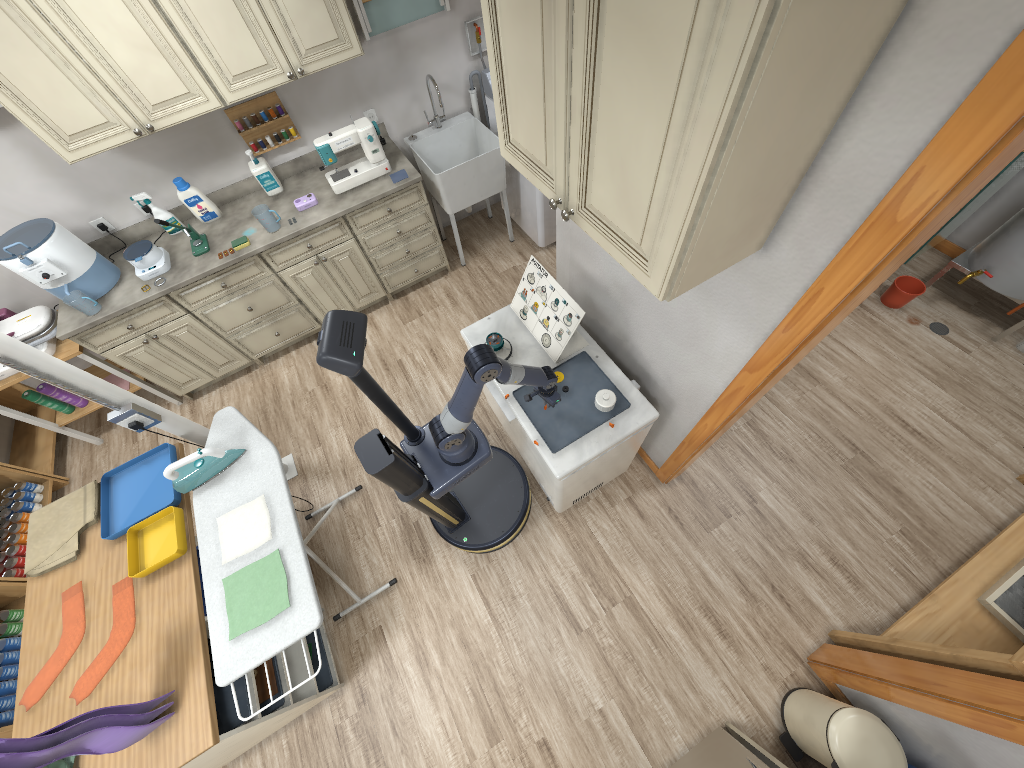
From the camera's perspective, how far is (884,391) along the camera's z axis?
238.8 centimetres

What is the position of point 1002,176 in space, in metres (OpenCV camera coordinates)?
(2.876, -1.217, 2.207)

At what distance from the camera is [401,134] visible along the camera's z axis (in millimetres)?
2827

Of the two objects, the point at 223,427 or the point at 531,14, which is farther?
the point at 223,427

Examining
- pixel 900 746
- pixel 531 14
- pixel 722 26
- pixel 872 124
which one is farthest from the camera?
pixel 900 746

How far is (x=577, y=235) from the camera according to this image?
1.72 metres

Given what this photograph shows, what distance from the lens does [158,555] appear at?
1.51 m

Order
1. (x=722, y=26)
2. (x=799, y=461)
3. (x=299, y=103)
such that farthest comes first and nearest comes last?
(x=299, y=103) → (x=799, y=461) → (x=722, y=26)

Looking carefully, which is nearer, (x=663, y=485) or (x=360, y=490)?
(x=663, y=485)

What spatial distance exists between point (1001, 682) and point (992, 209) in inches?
121.65

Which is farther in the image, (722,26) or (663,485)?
(663,485)

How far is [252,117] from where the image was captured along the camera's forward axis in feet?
7.54

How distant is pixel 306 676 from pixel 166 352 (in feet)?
7.28

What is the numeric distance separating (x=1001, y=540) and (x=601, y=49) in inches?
103.84

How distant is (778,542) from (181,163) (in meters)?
4.15

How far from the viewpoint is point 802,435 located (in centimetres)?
231.2

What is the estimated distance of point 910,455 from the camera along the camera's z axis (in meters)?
2.19

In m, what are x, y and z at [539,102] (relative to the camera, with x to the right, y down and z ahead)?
(0.067, -0.690, 0.922)

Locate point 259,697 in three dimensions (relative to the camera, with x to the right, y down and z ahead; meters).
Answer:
(-1.063, 1.320, 1.585)

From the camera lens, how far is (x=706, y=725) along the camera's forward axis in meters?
1.73

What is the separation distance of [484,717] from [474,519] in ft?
3.00

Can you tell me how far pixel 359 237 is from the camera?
2.62 m

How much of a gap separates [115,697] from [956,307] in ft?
16.13
